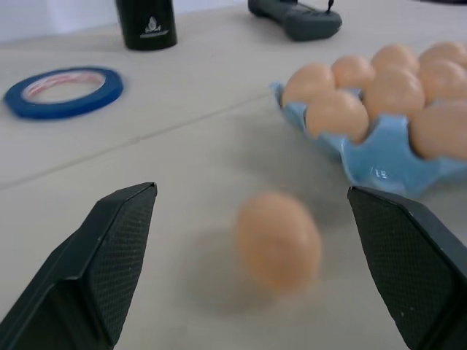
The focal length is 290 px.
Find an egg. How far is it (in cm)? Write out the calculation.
Position in the image: (278, 239)
Edge pixels: (258, 195), (299, 290)
Size in pixels = sqrt((299 - 258)^2 + (290 - 195)^2) = 103 px
Physical size: about 4.3 cm
Depth = focal length * physical size / size in pixels = 290 * 4.3 / 103 = 12.1 cm
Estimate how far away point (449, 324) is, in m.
0.06
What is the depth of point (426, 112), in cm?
17.9
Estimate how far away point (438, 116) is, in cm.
17.3
